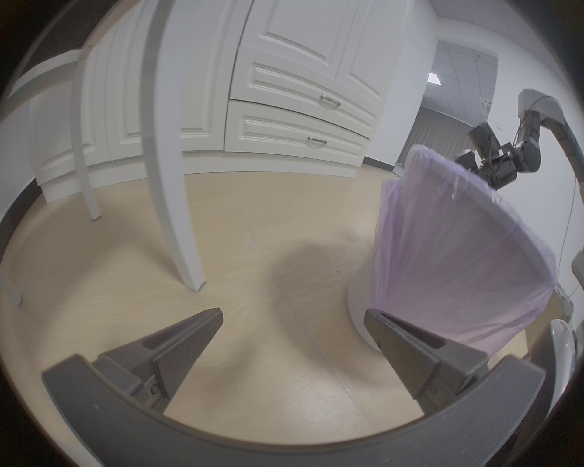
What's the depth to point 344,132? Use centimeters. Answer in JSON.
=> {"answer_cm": 67.3}
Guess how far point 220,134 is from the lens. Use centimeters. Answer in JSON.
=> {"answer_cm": 45.2}
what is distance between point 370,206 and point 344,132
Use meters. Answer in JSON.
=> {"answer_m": 0.392}
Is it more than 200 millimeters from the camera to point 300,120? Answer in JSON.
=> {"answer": true}
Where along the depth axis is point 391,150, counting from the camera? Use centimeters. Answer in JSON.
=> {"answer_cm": 178.3}
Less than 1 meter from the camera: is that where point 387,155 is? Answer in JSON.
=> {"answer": false}
